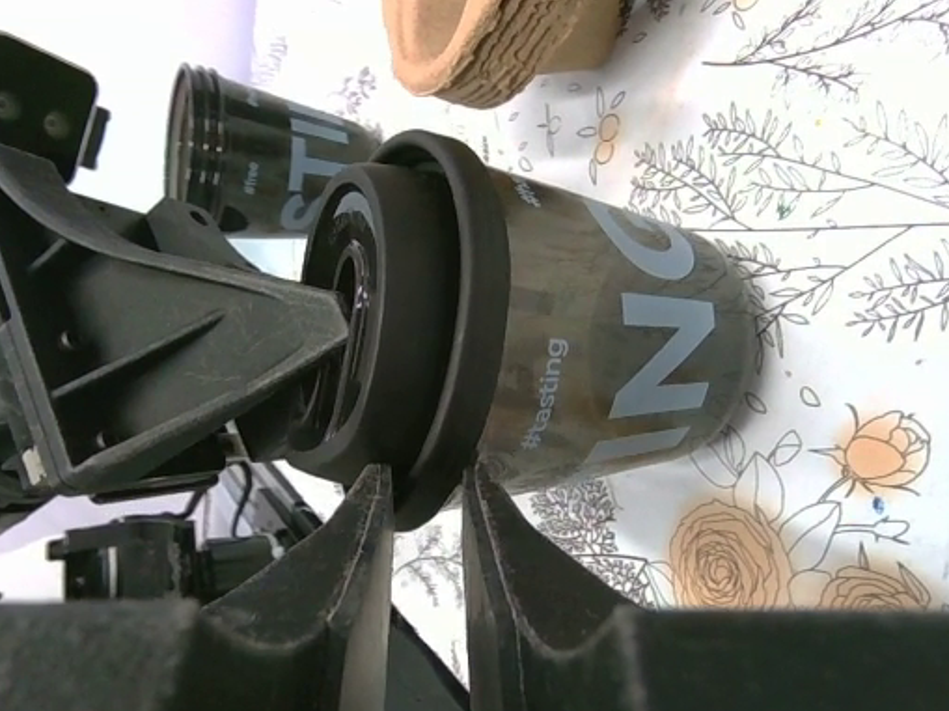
Prompt: Determine the axial distance between the fingertips and the black coffee cup at 552,334. Reply in plain English.
Response: Close to 1.9 centimetres.

Prompt: For alignment with the black coffee cup at 552,334, what lateral step should the arm take? Reply in plain English.
Response: Around 2.4 centimetres right.

